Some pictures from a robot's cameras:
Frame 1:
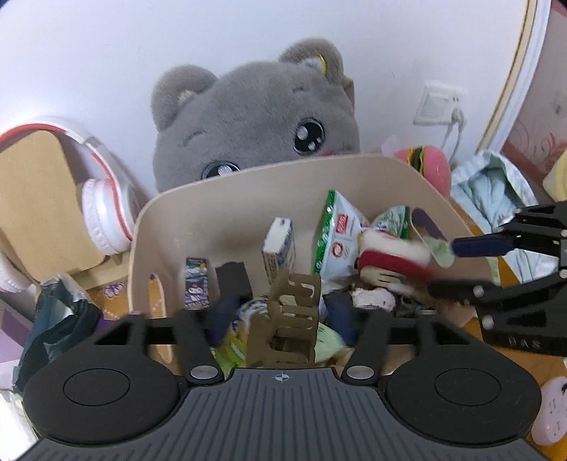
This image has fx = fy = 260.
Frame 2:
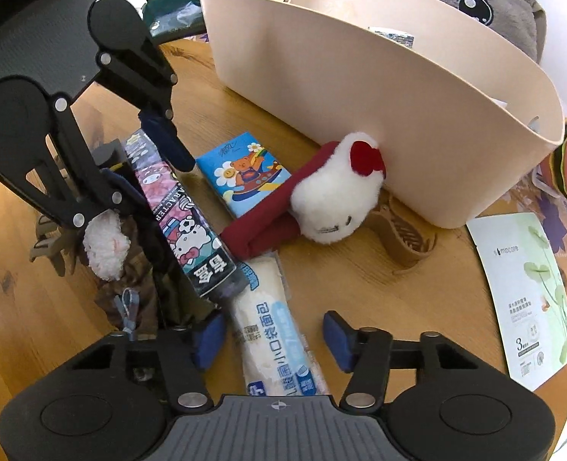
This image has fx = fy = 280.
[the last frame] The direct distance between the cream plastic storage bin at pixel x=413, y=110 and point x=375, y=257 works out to 9.7 cm.
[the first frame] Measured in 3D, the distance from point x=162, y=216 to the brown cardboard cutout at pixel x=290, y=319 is 16.4 cm.
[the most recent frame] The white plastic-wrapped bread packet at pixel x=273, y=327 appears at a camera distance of 13.3 cm.
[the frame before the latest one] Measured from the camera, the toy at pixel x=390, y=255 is 22.9 cm away.
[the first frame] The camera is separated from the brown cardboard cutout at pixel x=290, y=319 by 12.5 cm.
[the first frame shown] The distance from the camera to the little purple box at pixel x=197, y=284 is 25.4 cm.
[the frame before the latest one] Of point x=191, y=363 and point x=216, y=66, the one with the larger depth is point x=216, y=66.
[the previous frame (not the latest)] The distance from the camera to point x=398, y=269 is 22.7 cm.
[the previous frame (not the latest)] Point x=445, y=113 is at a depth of 42.2 cm.
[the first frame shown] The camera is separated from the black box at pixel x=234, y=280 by 26.3 cm.
